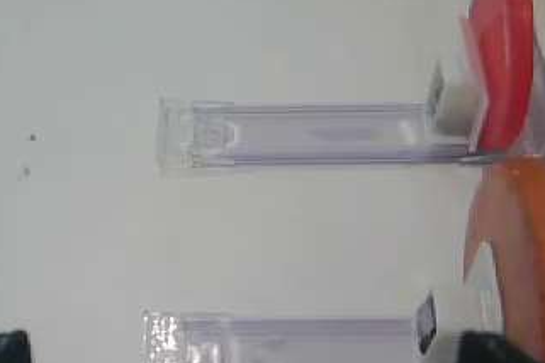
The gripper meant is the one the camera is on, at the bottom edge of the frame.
For the tomato slice at x=503, y=56, what's the left/right correction for the gripper?
A) right by 10.2 cm
B) left by 10.2 cm
Answer:
A
